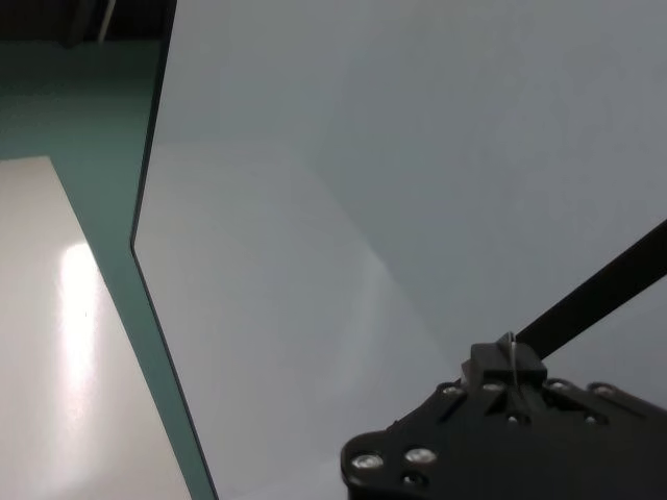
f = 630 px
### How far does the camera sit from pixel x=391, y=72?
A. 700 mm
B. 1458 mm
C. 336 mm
C. 336 mm

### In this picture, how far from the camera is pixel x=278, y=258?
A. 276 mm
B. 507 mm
B. 507 mm

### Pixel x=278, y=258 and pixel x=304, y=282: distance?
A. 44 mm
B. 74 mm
A. 44 mm

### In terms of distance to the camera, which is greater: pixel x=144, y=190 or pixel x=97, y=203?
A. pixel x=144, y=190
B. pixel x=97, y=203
B. pixel x=97, y=203

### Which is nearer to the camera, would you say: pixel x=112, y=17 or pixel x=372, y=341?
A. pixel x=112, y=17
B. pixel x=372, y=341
B. pixel x=372, y=341

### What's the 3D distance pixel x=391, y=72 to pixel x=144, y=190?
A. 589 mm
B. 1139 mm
A. 589 mm

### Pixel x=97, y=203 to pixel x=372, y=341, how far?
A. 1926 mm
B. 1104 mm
A. 1926 mm

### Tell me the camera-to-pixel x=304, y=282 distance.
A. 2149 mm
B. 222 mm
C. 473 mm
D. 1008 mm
C. 473 mm

